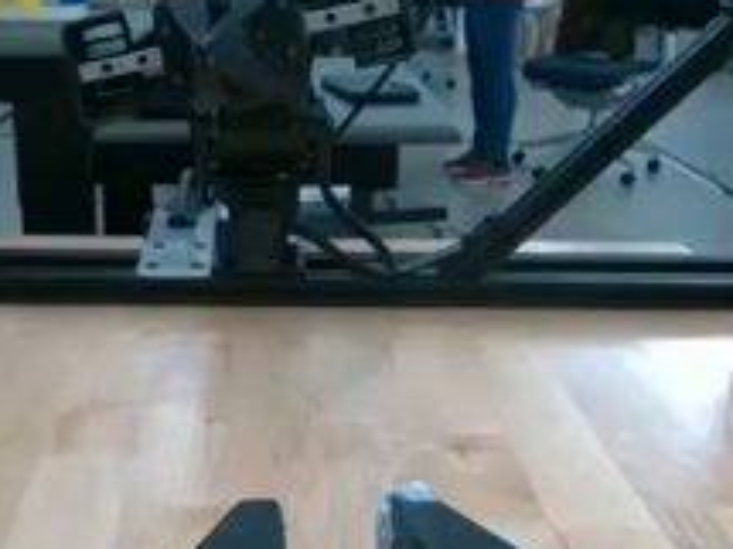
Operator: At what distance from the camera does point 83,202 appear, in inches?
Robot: Maybe 42.9 inches.
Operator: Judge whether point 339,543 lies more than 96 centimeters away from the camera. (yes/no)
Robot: No.
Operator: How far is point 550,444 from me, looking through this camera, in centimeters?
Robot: I'd estimate 57.3 centimeters.
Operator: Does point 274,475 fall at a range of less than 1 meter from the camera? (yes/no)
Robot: Yes.
